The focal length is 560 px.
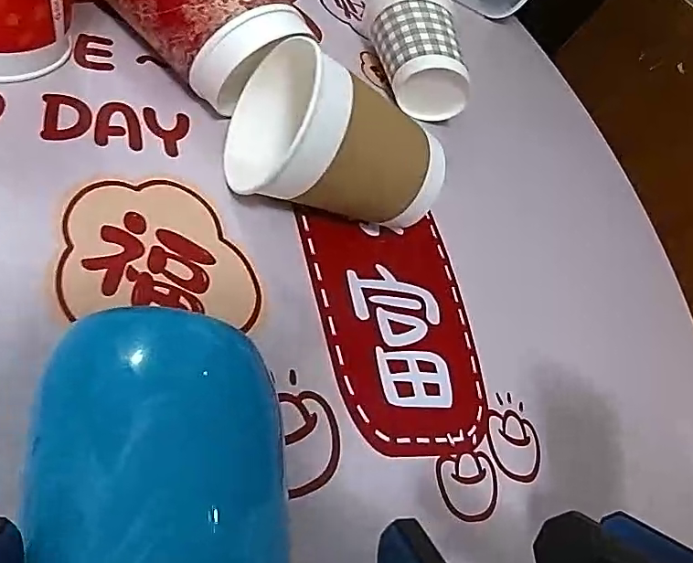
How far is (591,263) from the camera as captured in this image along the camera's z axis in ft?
1.462

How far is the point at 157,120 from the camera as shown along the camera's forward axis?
25.1cm

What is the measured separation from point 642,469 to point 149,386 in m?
0.365

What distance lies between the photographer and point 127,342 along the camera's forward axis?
123mm

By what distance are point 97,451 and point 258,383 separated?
0.046 m

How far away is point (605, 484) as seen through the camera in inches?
12.25

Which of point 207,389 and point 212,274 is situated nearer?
point 207,389

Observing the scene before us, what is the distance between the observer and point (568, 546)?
12.5cm

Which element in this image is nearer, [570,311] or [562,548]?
[562,548]

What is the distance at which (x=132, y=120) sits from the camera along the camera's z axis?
0.242 metres

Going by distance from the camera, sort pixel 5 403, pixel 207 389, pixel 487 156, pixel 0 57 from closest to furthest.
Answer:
pixel 207 389 → pixel 5 403 → pixel 0 57 → pixel 487 156

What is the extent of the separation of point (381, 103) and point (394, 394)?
0.414 ft

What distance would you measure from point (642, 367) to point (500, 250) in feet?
0.592

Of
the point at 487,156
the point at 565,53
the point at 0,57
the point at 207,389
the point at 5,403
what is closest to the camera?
the point at 207,389

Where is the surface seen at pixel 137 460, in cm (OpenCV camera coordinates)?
(-4.3, 3.7, 10.8)

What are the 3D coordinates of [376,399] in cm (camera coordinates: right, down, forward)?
(1.3, 4.9, 23.3)

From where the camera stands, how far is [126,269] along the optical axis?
0.651ft

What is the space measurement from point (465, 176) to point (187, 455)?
1.033 ft

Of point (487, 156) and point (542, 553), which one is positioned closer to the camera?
point (542, 553)

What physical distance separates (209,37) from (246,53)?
0.019 m

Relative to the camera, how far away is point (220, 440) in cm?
12.0

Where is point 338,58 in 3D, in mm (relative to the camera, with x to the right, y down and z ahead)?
(2, -160, 383)

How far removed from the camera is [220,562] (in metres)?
0.104
